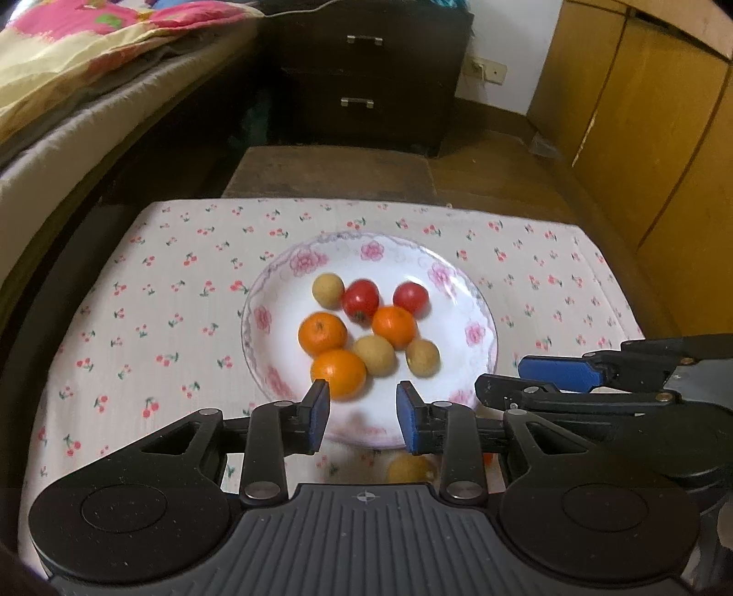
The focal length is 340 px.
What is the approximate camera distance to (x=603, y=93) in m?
0.71

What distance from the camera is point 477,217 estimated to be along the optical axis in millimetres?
378

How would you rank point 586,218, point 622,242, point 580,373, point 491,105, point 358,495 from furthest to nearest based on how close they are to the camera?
point 491,105, point 586,218, point 622,242, point 580,373, point 358,495

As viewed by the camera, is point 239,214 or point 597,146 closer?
point 239,214

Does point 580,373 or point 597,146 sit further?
point 597,146

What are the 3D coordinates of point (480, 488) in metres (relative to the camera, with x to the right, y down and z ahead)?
(0.024, 0.037, 0.061)

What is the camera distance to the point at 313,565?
0.04 m

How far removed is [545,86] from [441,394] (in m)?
1.38

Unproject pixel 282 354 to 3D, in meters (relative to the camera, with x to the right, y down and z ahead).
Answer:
(-0.060, 0.032, 0.239)

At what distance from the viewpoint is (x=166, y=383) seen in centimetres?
22.2

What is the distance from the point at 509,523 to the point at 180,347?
0.26 metres

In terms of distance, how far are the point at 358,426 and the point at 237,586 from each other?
175 millimetres

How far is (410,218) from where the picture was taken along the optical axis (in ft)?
1.19

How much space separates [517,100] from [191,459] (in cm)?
158.0

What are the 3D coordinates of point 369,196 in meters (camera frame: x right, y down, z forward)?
(0.004, -0.141, 0.410)

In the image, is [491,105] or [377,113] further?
[491,105]

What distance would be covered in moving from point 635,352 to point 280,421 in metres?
0.17

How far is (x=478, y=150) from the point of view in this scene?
112.2 cm

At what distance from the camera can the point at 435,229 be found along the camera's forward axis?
36.1 cm

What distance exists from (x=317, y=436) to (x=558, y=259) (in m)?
0.36

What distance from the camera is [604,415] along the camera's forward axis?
9.9 centimetres

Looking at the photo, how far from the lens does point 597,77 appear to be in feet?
2.32

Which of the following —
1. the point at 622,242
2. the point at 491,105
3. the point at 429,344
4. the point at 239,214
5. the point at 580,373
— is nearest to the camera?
the point at 580,373
